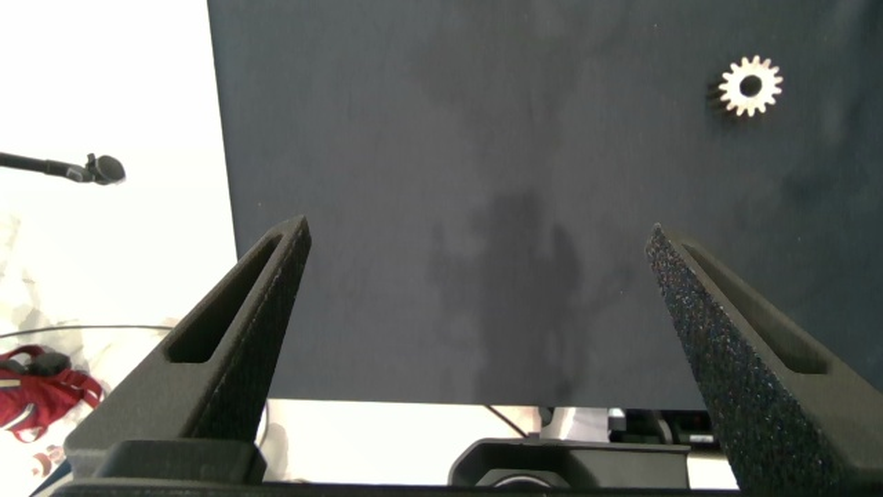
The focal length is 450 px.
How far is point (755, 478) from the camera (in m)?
0.081
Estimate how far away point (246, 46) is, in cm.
40.6
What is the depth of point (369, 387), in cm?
43.3
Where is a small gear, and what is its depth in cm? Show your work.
Pixel: (749, 87)
Edge pixels: (730, 110), (770, 63)
Span in the image = sqrt((770 - 730)^2 + (110 - 63)^2) = 62 px
Physical span ≈ 4.3 cm
Distance = focal length * physical span / span in the image = 450 * 4.3 / 62 = 31.2 cm
